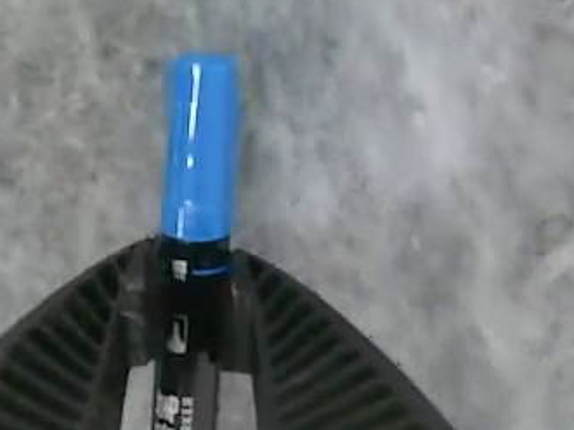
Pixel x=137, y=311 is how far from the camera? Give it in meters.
0.113 meters.

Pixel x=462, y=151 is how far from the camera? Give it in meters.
0.135 meters.

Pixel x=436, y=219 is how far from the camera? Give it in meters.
0.139 meters.

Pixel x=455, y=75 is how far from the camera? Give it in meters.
0.130 meters.

